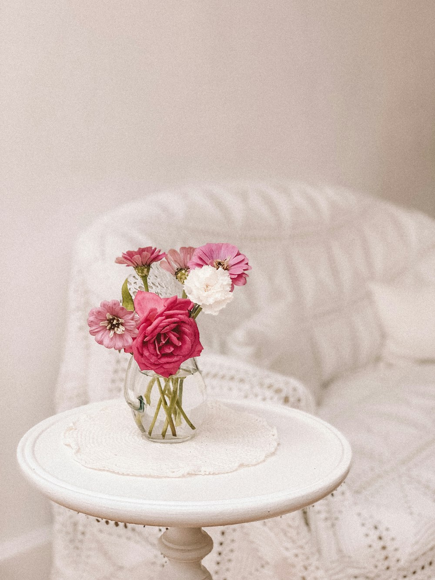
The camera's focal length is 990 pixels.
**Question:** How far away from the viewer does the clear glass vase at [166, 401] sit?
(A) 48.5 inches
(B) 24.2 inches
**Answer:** A

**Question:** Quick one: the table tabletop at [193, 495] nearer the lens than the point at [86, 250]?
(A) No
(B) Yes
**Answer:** B

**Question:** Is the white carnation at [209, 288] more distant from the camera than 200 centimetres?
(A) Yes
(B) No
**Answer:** B

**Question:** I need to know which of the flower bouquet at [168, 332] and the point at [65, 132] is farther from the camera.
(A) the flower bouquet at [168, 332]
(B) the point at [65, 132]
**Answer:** B

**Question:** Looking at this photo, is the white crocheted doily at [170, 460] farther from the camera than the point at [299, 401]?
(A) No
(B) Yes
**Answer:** A

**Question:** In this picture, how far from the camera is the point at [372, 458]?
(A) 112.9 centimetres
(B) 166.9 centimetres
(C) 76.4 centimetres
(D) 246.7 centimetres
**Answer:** B

